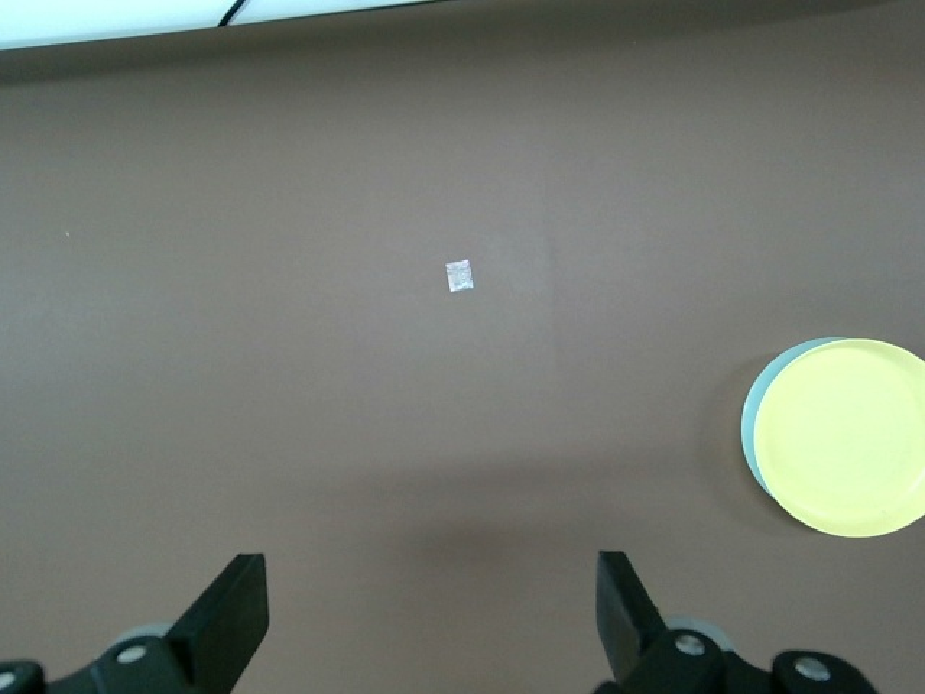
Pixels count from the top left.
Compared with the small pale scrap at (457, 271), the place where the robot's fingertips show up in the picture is lower.
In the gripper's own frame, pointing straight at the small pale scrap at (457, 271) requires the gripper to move up.
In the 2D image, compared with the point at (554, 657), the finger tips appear higher.
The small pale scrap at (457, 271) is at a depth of 56.5 centimeters.
